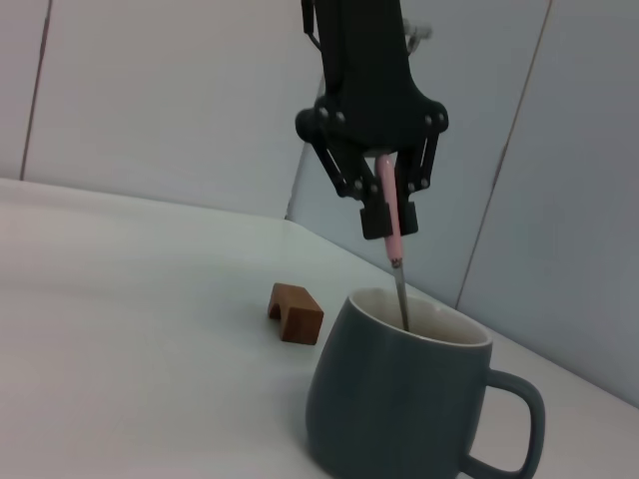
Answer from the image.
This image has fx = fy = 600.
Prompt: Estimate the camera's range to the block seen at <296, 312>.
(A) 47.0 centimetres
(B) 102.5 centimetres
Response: A

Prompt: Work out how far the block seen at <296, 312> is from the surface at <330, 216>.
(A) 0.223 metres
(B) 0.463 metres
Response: B

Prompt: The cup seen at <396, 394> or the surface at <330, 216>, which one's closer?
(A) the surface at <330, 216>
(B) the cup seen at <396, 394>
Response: B

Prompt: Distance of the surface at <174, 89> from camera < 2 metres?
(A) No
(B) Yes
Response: B

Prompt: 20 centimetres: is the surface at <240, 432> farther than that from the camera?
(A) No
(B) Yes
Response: B

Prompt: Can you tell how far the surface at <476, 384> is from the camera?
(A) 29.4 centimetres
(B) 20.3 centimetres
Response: A

